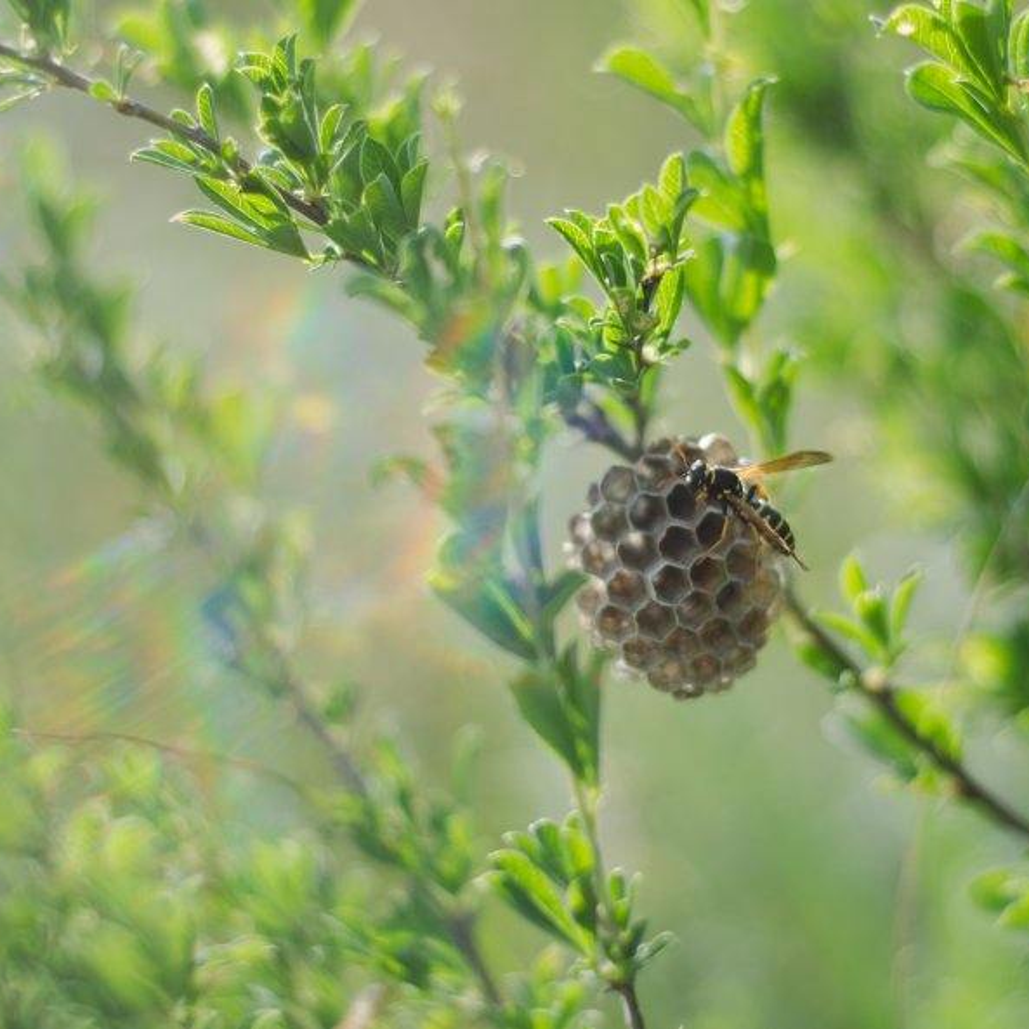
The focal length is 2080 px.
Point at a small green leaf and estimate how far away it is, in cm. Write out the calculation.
Position in the image: (962, 104)
Endpoints: (910, 70), (1022, 148)
Size in pixels = sqrt((1022 - 910)^2 + (148 - 70)^2) = 136 px
Real size: about 1.4 cm
Depth = focal length * real size / size in pixels = 2080 * 1.4 / 136 = 21.4 cm
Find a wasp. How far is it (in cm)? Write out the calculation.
Position in the image: (750, 493)
Endpoints: (672, 448), (793, 531)
Size in pixels = sqrt((793 - 672)^2 + (531 - 448)^2) = 147 px
Real size: about 1.6 cm
Depth = focal length * real size / size in pixels = 2080 * 1.6 / 147 = 22.6 cm
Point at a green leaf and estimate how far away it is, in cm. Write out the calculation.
Position in the image: (750, 151)
Endpoints: (748, 85), (764, 235)
Size in pixels = sqrt((764 - 748)^2 + (235 - 85)^2) = 151 px
Real size: about 1.6 cm
Depth = focal length * real size / size in pixels = 2080 * 1.6 / 151 = 22.0 cm
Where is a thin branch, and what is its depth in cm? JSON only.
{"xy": [1009, 814], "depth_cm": 24.5}
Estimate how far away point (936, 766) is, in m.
0.243
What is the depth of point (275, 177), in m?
0.202
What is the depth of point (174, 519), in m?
0.304
